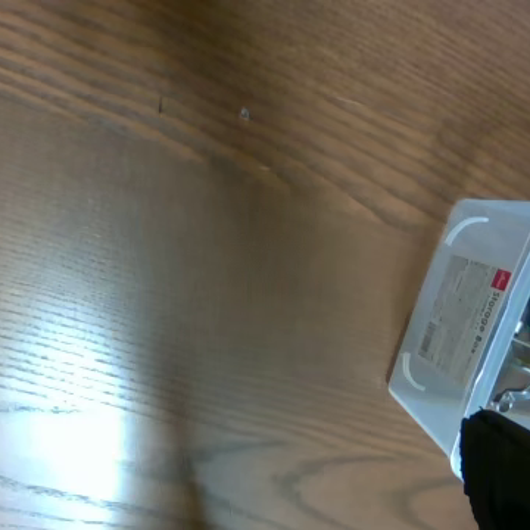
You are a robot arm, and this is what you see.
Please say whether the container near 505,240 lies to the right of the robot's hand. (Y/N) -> Y.
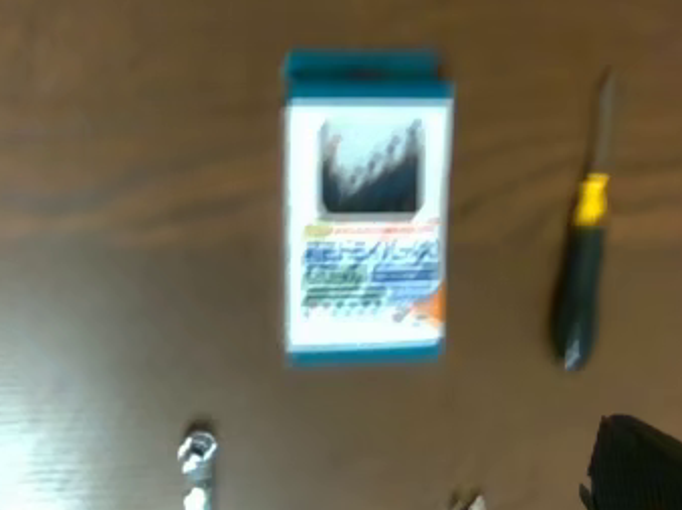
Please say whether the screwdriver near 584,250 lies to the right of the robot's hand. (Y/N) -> Y.
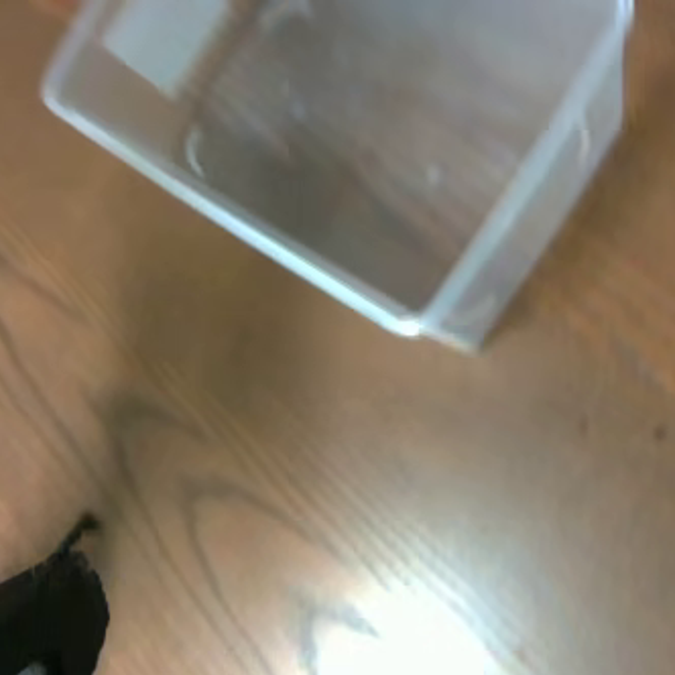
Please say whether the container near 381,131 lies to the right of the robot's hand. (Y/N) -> N.
